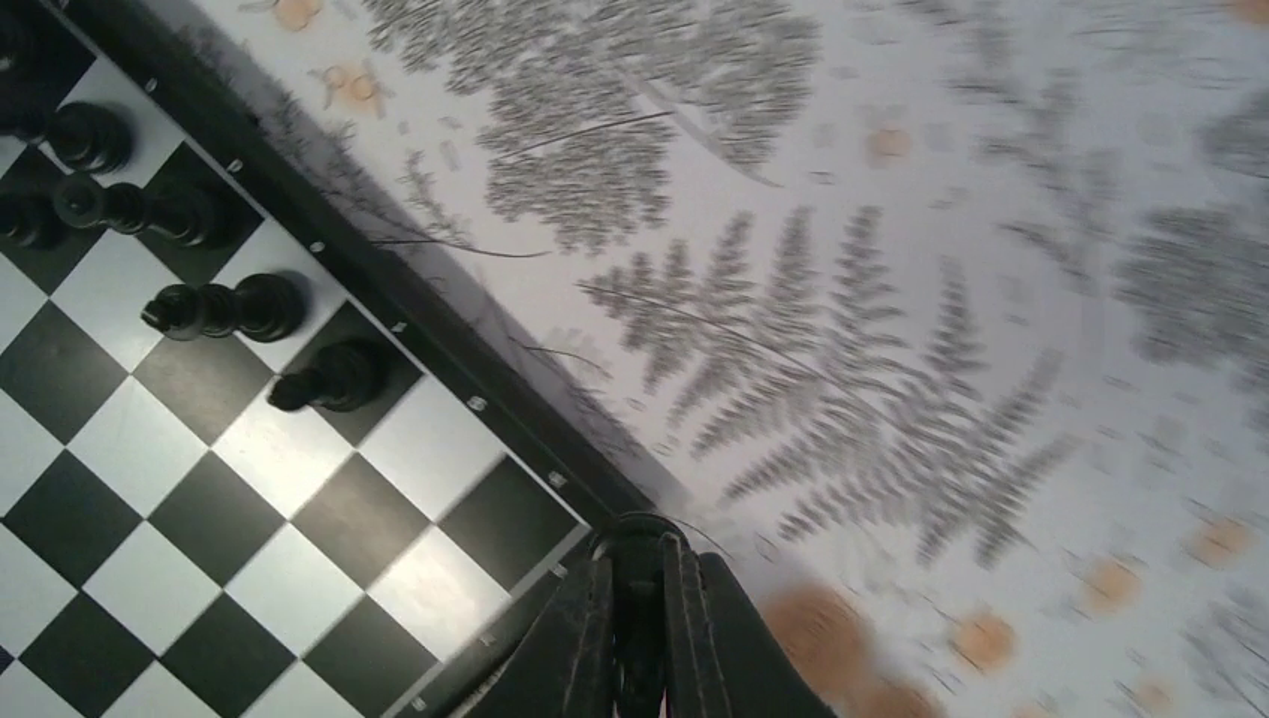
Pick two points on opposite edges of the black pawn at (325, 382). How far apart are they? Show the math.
True span ≈ 1.7 cm
Edge pixels: (325, 347), (325, 407)
Span in pixels = 407 − 347 = 60 px
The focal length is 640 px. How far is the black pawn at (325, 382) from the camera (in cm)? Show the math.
Depth = focal length × true span / span in pixels = 640 × 1.7 / 60 = 18.1 cm
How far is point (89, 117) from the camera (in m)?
0.172
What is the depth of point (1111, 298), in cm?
19.1
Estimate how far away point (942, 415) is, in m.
0.197
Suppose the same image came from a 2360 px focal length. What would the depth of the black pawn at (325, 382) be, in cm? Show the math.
Depth = focal length × true span / span in pixels = 2360 × 1.7 / 60 = 66.9 cm
